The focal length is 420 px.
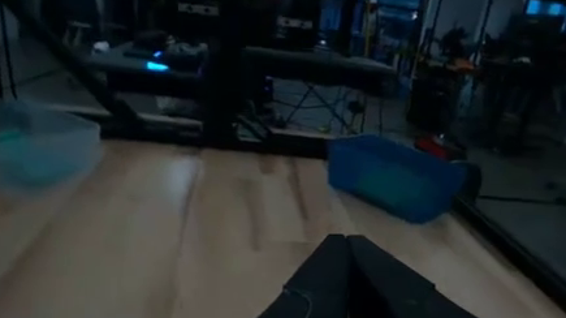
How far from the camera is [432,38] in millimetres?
5093

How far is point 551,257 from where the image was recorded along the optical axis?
2401 mm

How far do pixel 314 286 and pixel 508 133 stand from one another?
188.50 inches

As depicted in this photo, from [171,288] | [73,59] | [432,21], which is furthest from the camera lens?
[432,21]

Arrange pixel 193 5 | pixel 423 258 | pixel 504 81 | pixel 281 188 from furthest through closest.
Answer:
pixel 504 81, pixel 281 188, pixel 193 5, pixel 423 258

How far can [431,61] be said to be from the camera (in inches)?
199.56

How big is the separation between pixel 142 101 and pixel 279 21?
585mm

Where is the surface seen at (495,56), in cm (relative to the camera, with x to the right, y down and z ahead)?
(227.9, -109.6, 446.1)

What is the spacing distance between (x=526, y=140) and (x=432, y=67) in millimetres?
1472

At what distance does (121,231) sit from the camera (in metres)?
0.452

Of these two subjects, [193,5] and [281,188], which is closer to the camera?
[193,5]

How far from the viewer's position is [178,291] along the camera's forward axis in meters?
0.368

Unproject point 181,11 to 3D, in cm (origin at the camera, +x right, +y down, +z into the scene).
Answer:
(-12.5, -18.3, 54.2)

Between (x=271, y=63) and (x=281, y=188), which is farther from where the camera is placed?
(x=271, y=63)

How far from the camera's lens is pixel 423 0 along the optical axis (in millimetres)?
5087

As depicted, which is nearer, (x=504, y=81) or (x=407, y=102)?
(x=504, y=81)

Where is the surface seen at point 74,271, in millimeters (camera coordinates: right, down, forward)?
(-183, 99, 377)

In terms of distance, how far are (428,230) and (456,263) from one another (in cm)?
8.3

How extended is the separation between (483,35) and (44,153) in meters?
5.025

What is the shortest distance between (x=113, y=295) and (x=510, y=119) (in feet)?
15.239

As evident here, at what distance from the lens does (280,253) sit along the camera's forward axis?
1.468 ft

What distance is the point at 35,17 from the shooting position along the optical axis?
663 mm

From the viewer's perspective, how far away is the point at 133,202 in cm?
51.8
